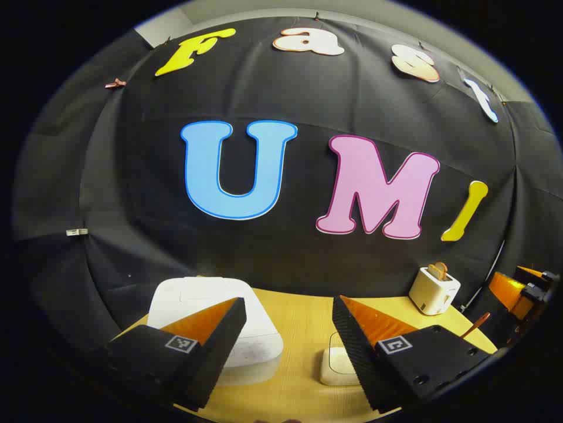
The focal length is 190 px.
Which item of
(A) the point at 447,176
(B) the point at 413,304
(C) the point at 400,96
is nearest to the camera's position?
(C) the point at 400,96

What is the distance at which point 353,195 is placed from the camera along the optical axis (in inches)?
18.47

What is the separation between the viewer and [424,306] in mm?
470

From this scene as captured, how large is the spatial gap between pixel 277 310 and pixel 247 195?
1.435ft

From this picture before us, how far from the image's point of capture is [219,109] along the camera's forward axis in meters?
0.434

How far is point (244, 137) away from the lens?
17.87 inches

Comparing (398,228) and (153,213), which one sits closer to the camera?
(398,228)

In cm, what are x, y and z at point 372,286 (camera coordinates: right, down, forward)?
(33.7, 31.5, 58.8)

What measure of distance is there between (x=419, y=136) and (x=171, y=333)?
0.636 m

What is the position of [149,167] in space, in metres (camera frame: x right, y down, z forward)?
(-0.448, -0.170, 0.506)

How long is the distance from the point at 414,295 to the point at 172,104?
1203 mm

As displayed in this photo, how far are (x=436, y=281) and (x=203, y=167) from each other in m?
0.889

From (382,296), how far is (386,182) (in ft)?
1.692

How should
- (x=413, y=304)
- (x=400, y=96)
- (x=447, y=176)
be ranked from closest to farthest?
(x=400, y=96) → (x=447, y=176) → (x=413, y=304)

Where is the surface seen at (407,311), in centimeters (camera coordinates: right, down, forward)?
(48.0, 43.3, 50.0)

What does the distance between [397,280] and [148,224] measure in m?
0.966

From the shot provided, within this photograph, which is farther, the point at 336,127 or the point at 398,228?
the point at 398,228

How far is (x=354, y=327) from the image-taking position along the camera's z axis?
0.088 m

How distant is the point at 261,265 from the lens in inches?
23.24

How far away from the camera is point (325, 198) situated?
0.487 meters

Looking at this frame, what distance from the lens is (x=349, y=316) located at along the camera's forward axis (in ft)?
0.336

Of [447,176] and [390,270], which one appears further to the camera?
[390,270]

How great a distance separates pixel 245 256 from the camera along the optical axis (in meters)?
0.582
